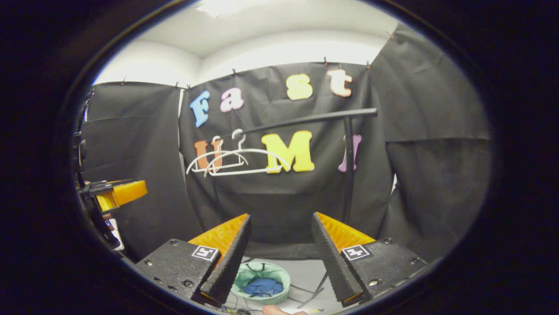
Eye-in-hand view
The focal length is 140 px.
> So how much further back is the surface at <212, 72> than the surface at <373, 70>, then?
61.5 centimeters.
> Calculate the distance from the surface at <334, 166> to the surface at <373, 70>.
101.0 centimeters.
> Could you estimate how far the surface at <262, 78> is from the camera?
97.2 centimeters.
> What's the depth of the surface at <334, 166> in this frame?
91.6 centimeters.
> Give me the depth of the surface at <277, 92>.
95.9 centimeters.
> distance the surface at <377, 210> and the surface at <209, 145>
152.3 centimeters.
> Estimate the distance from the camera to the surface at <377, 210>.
87.2 centimeters.
